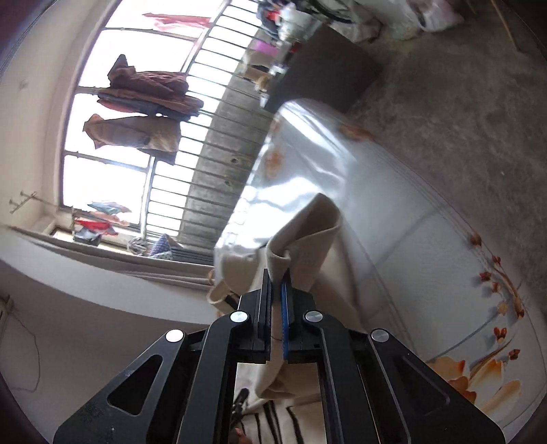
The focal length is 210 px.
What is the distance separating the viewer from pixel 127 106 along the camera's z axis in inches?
40.04

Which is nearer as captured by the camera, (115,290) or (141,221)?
(115,290)

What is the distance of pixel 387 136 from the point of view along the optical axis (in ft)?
2.417

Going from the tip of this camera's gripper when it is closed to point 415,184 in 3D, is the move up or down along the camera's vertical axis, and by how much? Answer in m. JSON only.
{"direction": "up", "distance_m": 0.074}

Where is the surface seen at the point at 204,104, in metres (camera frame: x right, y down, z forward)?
(-0.718, -1.152, 1.691)

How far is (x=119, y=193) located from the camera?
1990mm

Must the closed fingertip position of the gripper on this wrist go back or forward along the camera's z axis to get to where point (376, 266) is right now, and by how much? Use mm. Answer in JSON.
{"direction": "forward", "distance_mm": 44}

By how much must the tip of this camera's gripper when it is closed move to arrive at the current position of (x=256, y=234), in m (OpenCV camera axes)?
(-0.049, -0.015, 0.308)

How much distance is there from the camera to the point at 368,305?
0.169 metres

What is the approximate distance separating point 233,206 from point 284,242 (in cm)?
230.4

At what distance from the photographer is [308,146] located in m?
0.328

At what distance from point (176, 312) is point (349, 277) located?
1195 mm

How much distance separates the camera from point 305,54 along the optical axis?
703 mm

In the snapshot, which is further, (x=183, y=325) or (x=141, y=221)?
(x=141, y=221)

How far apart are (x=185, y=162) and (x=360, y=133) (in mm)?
2042

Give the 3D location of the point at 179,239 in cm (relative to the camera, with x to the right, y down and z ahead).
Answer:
(-121.2, 19.2, 235.8)

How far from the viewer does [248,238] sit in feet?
1.552

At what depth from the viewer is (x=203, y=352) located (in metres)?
0.058

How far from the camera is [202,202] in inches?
87.29

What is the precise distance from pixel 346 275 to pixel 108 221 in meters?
2.122

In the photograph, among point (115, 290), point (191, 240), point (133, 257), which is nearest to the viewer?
point (115, 290)

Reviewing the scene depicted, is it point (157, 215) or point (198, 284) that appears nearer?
point (198, 284)

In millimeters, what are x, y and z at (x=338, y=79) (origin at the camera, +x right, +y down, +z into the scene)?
(289, -714, 824)

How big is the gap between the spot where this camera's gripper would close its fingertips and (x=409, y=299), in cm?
10.5

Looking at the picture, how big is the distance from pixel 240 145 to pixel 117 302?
179.8 cm

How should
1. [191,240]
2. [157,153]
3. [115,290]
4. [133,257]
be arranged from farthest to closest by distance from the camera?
[191,240] → [157,153] → [133,257] → [115,290]

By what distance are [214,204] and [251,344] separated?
91.00 inches
